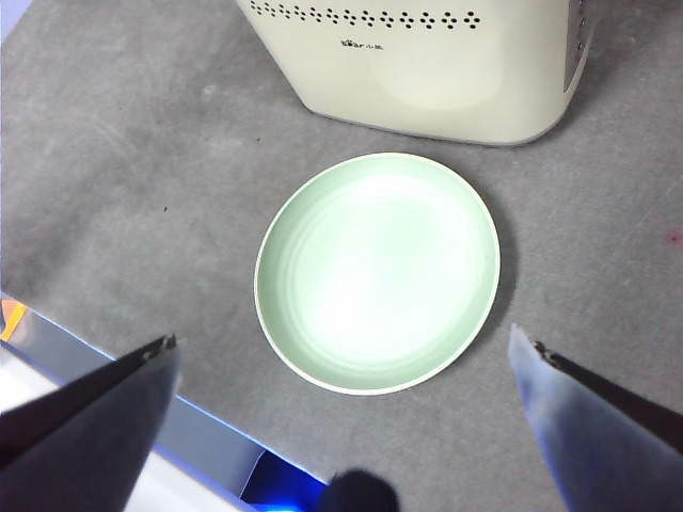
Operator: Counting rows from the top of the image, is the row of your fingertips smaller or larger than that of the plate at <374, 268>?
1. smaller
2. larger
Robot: 2
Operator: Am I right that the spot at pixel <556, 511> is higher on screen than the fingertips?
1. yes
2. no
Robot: 2
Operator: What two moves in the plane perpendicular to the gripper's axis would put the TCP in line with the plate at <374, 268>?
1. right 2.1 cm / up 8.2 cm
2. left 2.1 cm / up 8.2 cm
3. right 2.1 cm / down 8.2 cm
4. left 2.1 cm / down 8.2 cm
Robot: 3
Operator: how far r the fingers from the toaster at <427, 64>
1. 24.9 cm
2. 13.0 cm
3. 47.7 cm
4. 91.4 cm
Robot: 1
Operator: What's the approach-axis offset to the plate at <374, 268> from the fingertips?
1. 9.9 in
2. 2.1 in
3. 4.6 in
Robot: 1
